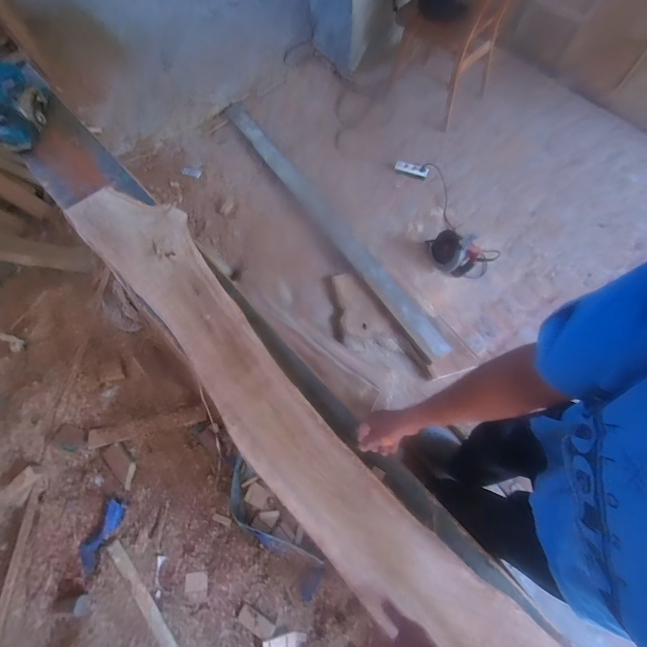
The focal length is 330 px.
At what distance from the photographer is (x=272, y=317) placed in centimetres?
144.0

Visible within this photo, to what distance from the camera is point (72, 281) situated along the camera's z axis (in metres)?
1.621

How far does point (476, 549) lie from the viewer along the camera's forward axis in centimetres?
67.1

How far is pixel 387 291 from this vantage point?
1522 millimetres

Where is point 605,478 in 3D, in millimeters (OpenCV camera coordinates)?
(239, 132, 282)

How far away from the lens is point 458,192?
185.4 cm

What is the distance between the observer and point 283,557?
3.631ft

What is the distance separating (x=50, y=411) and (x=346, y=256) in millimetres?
1408

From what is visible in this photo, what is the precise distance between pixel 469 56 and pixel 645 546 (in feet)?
8.154

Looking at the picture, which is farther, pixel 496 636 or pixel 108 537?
pixel 108 537

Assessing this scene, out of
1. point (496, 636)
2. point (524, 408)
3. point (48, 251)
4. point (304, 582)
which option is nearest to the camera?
point (524, 408)

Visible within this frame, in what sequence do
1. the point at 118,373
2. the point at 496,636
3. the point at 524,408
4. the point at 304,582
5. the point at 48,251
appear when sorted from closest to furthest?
the point at 524,408 < the point at 496,636 < the point at 304,582 < the point at 118,373 < the point at 48,251

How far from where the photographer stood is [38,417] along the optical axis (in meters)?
1.301

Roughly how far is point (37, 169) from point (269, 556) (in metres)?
1.460

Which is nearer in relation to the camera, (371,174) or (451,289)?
(451,289)

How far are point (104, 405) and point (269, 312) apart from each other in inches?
29.06

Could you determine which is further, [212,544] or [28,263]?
[28,263]

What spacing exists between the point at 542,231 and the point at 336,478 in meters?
1.733

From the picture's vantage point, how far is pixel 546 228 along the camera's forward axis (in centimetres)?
175.0

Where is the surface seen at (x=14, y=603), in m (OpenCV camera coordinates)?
(-1.005, 0.912, 1.085)

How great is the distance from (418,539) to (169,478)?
935mm

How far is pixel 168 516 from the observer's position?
3.708 ft

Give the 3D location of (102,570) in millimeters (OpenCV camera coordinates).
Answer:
(-701, 784, 1059)
